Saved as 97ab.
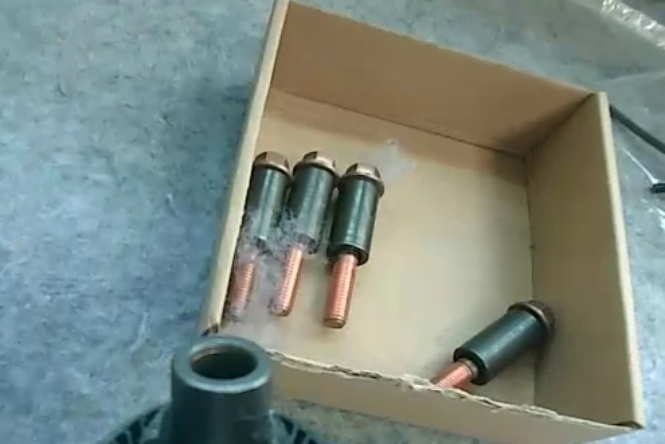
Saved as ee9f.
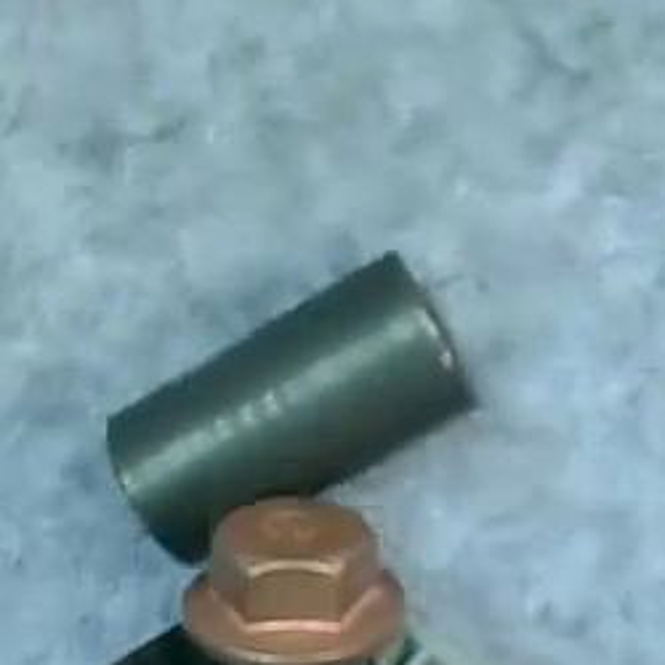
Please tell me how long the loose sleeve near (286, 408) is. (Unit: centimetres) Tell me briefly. around 3.5 centimetres
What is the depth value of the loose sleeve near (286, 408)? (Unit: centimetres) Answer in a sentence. I'd estimate 11.6 centimetres.
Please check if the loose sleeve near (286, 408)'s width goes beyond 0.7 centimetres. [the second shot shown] yes
